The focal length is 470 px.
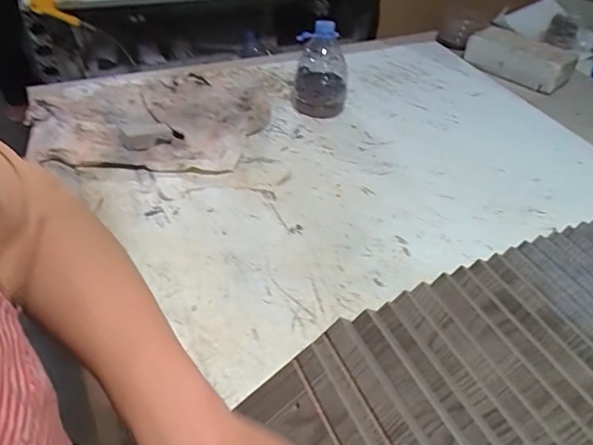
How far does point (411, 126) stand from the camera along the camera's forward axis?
34.96 inches

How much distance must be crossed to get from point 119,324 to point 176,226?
32.6cm

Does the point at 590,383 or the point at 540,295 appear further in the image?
the point at 540,295

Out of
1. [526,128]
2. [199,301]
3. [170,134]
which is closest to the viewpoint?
[199,301]

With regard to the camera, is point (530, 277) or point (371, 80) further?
point (371, 80)

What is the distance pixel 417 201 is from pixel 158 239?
0.368 meters

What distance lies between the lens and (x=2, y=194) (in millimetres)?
289

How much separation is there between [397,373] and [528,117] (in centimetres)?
73.9

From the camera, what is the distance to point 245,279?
0.558m

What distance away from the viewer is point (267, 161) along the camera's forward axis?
745 mm

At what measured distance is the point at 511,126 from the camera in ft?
2.977

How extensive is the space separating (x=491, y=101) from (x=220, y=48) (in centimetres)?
152.1

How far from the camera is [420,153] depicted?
82.7 cm

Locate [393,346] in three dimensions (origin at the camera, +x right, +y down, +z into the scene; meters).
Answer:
(0.075, 0.096, 0.363)

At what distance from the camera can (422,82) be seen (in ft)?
3.358

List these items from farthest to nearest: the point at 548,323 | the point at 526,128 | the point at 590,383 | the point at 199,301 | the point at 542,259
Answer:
the point at 526,128, the point at 199,301, the point at 542,259, the point at 548,323, the point at 590,383

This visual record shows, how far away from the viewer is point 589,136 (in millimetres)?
953

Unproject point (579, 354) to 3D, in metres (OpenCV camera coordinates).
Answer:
(0.220, 0.102, 0.368)

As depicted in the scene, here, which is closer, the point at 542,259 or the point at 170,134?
the point at 542,259

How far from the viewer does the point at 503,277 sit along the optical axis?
423mm

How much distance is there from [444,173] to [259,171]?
0.300 m

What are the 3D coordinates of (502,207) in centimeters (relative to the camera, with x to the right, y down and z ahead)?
(30.0, -2.2, 69.0)

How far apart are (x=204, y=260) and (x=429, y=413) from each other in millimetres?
334
